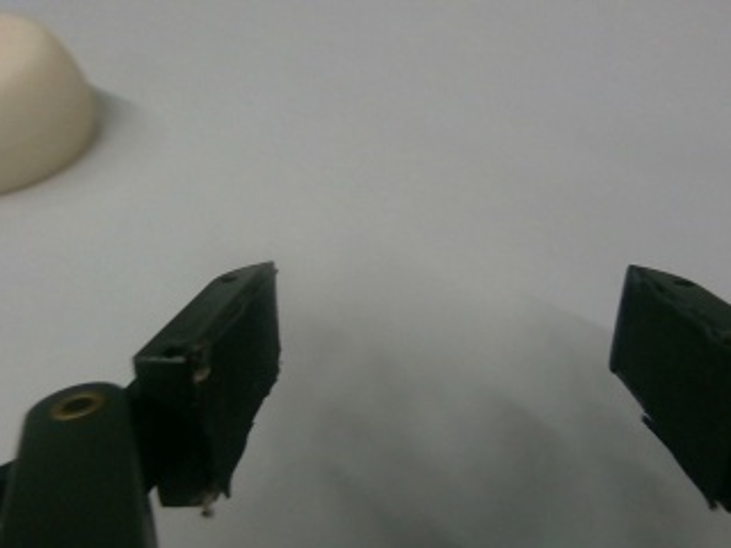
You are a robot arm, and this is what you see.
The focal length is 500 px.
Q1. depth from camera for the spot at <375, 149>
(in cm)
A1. I'd say 18.6 centimeters.

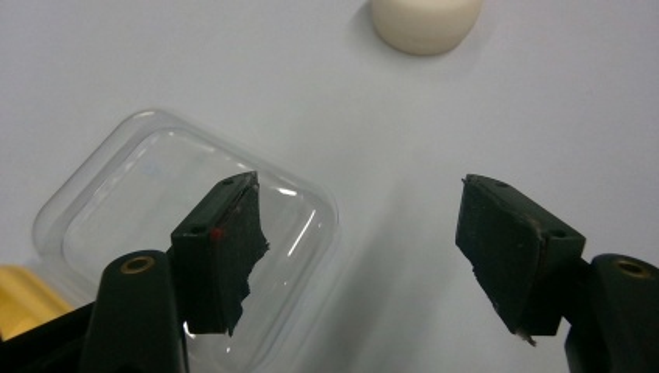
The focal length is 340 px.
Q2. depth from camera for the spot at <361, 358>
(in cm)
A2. I'd say 14.9 centimeters.

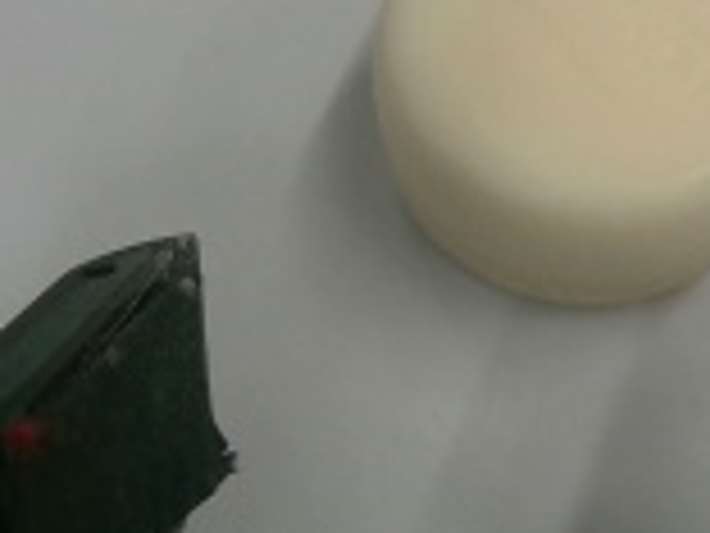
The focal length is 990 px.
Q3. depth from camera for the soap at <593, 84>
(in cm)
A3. I'd say 13.5 centimeters.

